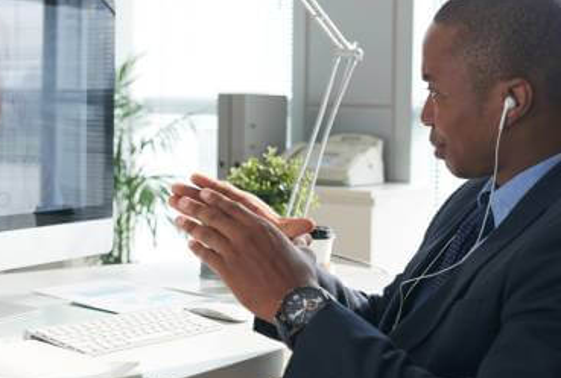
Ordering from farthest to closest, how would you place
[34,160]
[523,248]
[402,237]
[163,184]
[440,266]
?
[163,184] → [402,237] → [34,160] → [440,266] → [523,248]

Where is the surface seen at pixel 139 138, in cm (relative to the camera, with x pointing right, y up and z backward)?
(-68, 24, -499)

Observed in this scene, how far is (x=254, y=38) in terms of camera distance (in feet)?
15.1

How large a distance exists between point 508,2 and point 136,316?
806mm

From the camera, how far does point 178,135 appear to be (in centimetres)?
490

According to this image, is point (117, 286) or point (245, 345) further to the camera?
point (117, 286)

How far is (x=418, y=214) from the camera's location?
3893 mm

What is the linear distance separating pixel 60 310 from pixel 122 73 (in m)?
2.82

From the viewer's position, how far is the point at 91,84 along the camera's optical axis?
2.09 m

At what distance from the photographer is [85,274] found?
89.6 inches

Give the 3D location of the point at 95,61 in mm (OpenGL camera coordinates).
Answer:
(-374, 258, -2099)

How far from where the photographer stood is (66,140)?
2.02 metres

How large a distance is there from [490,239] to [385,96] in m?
2.77

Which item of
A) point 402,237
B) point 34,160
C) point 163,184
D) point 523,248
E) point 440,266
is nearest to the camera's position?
point 523,248

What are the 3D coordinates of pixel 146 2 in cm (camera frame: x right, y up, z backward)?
(-65, 91, -504)

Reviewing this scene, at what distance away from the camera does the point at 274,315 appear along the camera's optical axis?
4.42 feet

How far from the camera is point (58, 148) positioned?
6.58 ft

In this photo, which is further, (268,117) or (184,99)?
(184,99)

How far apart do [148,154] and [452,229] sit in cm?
349

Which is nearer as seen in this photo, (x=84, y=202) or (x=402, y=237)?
(x=84, y=202)

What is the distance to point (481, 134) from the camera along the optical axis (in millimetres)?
1445

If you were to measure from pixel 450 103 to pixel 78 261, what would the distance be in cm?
317

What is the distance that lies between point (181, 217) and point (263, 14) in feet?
10.5
